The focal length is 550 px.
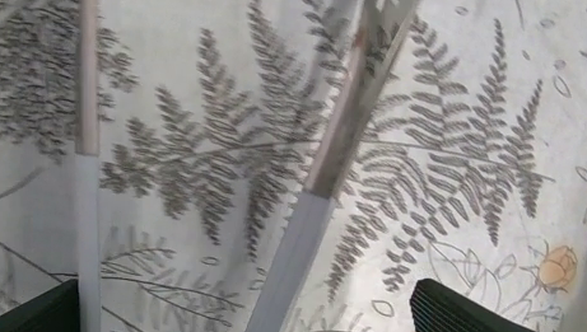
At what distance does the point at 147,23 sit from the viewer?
153mm

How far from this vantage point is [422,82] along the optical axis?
18.7 centimetres

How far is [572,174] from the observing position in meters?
0.214

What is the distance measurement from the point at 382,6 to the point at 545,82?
0.235ft

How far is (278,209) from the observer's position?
0.169m

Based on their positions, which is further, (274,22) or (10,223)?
(274,22)

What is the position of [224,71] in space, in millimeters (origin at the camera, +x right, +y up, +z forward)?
(-20, 27, 162)

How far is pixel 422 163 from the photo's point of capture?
18.8cm

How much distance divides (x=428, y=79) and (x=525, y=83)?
0.135ft

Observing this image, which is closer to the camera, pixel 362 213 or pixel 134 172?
pixel 134 172

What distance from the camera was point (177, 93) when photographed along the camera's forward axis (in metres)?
0.156

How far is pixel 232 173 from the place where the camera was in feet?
0.534

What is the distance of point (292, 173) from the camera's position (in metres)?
0.170

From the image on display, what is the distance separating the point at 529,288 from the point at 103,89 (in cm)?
16.6

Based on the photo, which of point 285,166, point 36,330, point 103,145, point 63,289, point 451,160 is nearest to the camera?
point 36,330

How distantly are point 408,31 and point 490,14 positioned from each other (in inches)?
1.33

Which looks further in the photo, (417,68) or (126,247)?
(417,68)

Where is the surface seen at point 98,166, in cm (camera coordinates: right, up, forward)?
(-5.4, 0.0, 14.8)

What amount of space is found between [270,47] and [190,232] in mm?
60

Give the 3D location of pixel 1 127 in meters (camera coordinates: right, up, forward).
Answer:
(-0.076, 0.010, 0.139)

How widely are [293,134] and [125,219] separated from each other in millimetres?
56

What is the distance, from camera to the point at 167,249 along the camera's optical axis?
6.13 inches

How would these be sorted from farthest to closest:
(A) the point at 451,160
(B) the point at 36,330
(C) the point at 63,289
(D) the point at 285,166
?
(A) the point at 451,160 → (D) the point at 285,166 → (C) the point at 63,289 → (B) the point at 36,330
